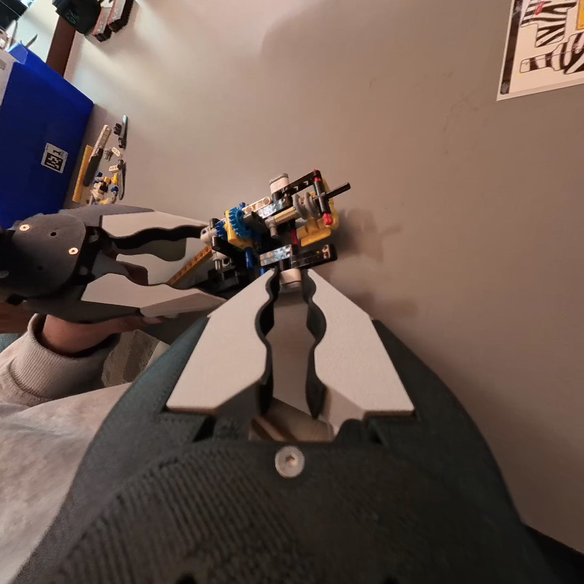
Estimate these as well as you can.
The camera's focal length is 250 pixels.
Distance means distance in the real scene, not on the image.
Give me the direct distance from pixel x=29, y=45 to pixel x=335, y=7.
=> Straight line: 974 millimetres.
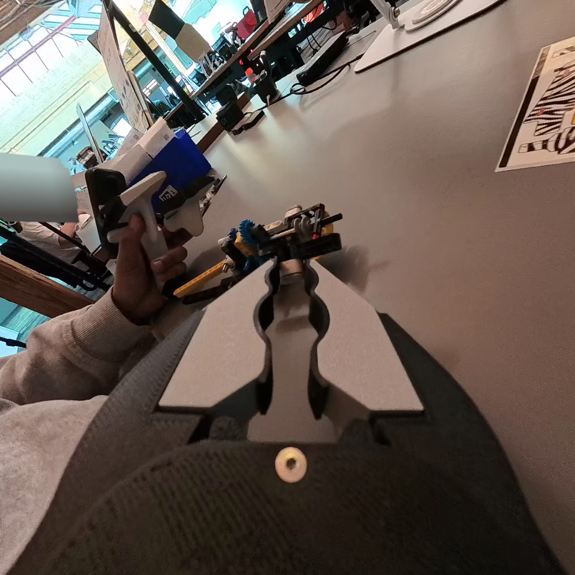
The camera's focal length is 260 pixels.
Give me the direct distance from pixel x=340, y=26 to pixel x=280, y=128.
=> Straight line: 3193 millimetres.
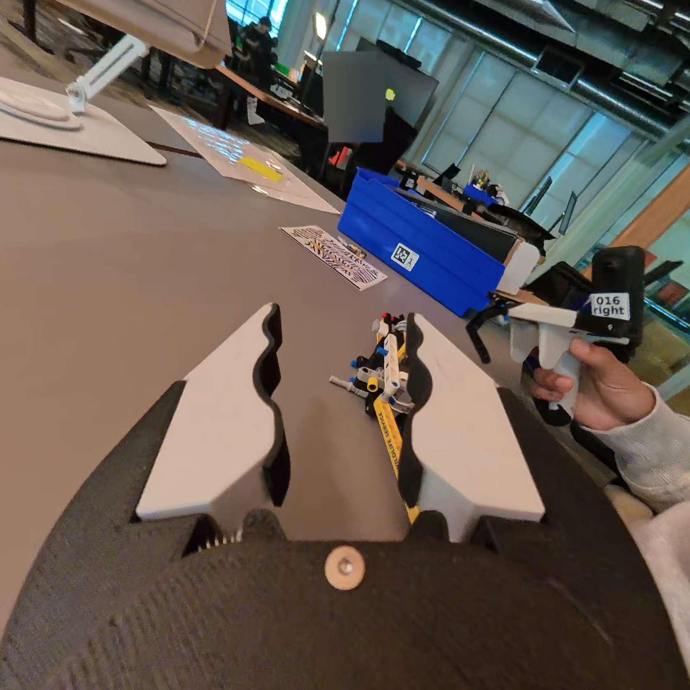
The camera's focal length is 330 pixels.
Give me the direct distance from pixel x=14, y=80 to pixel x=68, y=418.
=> Straight line: 509 millimetres.
